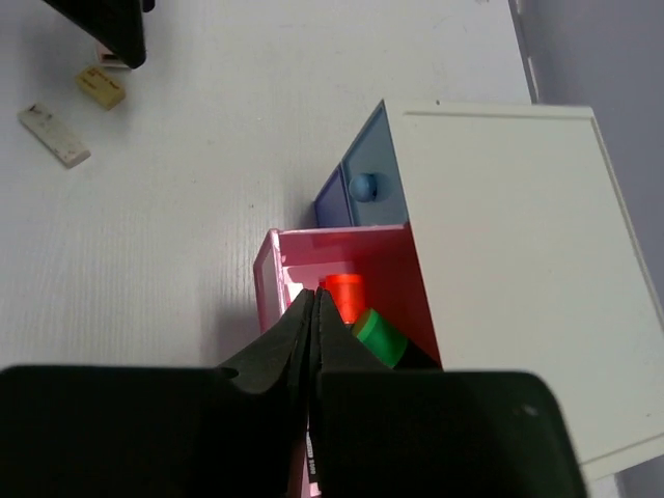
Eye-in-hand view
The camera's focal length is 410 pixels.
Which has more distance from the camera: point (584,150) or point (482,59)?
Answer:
point (482,59)
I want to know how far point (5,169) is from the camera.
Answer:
about 31.1cm
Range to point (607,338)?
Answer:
about 24.1cm
